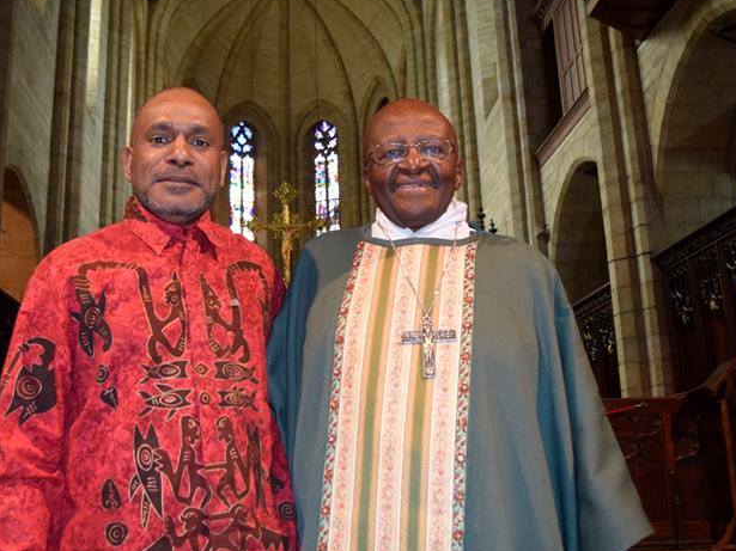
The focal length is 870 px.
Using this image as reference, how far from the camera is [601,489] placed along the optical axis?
159cm

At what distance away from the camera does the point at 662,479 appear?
6.35m

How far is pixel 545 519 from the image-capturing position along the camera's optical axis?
1.56 m

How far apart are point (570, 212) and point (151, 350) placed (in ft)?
37.6

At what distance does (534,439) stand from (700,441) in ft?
17.1

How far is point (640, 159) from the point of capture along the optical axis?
31.4 ft

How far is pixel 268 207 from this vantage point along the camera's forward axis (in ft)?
86.1

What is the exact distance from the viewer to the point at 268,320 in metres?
1.83

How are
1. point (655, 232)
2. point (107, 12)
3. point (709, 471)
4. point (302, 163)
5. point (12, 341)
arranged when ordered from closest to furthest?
point (12, 341), point (709, 471), point (655, 232), point (107, 12), point (302, 163)

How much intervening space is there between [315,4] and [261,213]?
20.7 feet

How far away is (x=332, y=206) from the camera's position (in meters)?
26.1

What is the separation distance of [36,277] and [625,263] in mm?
8556

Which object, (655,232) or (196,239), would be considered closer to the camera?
(196,239)

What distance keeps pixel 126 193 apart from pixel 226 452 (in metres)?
16.6

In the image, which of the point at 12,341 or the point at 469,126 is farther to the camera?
the point at 469,126

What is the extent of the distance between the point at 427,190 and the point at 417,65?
19233 mm

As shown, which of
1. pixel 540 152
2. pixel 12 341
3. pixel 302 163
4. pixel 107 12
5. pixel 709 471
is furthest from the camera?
pixel 302 163

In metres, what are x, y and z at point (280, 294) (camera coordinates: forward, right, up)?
(1.94, -0.20, -0.04)

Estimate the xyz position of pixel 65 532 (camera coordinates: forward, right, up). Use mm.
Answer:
(1475, -523, -445)

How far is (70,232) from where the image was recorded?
502 inches

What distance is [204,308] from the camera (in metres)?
1.66

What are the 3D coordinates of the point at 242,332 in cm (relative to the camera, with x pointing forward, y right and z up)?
(169, -25, -11)
